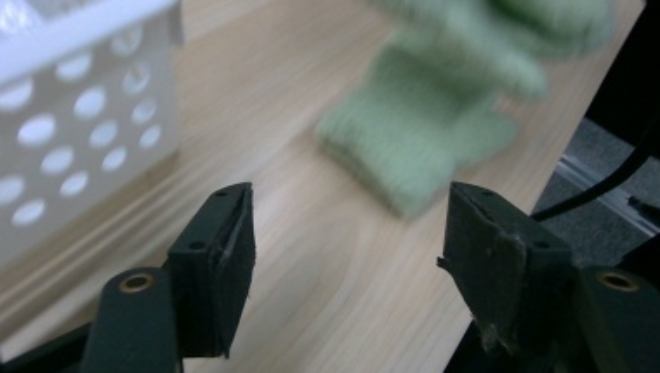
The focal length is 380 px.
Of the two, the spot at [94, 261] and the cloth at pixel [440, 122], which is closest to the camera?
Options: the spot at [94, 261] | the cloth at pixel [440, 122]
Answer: the spot at [94, 261]
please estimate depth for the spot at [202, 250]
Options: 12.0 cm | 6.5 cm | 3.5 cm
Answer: 6.5 cm
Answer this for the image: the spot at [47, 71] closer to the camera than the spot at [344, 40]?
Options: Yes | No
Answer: Yes
